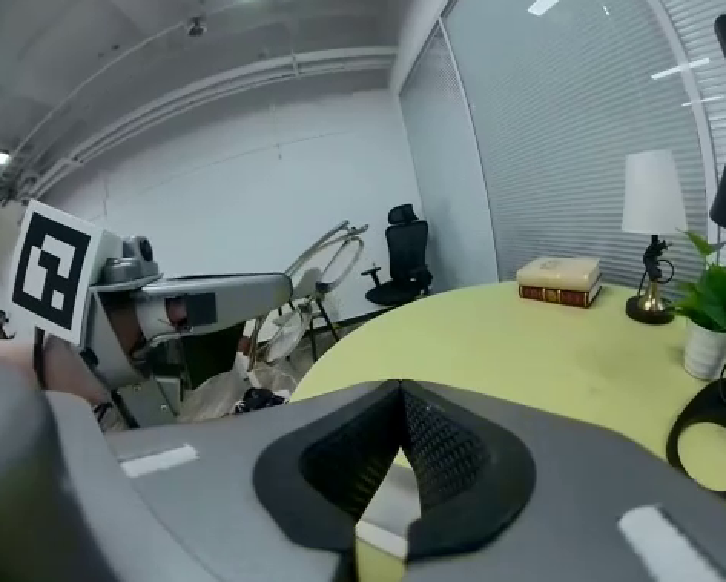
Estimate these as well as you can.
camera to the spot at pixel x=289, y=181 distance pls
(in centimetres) 228.8 centimetres.
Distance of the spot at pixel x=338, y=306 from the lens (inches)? 104.2 inches.
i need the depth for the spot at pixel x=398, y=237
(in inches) 86.7 inches.
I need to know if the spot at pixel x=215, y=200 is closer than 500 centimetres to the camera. Yes.
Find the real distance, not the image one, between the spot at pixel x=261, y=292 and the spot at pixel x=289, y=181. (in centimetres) 252.0 centimetres.
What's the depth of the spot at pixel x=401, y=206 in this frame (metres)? 2.154 metres.
